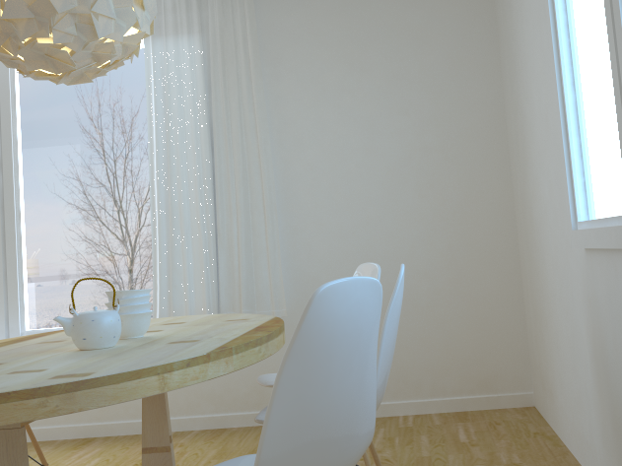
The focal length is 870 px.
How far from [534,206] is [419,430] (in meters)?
1.33

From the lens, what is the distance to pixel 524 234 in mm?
4687

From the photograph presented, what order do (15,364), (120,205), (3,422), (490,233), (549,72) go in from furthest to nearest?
(120,205) → (490,233) → (549,72) → (15,364) → (3,422)

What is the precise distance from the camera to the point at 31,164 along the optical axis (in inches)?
214

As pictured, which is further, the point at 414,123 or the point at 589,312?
the point at 414,123

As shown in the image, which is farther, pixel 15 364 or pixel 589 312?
pixel 589 312

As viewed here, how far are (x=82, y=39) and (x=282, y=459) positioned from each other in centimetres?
160

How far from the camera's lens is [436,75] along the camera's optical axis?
5.06 m

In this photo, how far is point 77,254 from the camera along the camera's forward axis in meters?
5.38

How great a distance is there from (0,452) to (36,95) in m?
3.60

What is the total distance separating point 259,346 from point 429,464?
1.63m

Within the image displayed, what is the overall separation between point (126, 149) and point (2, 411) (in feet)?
12.0

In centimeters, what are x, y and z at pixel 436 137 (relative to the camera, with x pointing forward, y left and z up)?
(506, -73, 56)

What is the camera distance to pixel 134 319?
2904 mm

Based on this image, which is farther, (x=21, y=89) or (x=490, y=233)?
(x=21, y=89)

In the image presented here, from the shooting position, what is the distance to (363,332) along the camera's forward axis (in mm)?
1852

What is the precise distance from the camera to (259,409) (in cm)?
515

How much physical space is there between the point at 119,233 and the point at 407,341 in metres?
1.84

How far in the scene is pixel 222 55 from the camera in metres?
5.13

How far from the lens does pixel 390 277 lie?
16.6 feet

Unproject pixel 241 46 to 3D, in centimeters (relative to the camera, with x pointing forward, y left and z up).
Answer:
(514, 41, 111)

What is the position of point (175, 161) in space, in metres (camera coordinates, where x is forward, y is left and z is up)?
(5.14, 0.79, 0.42)

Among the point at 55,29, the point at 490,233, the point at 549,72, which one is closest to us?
the point at 55,29
